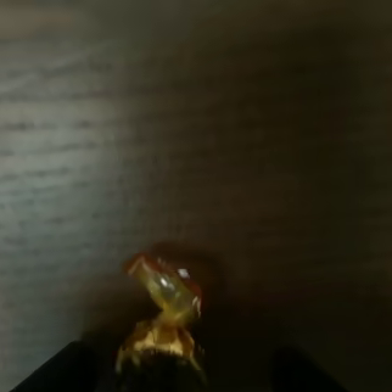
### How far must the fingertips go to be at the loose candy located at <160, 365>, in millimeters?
16 mm.

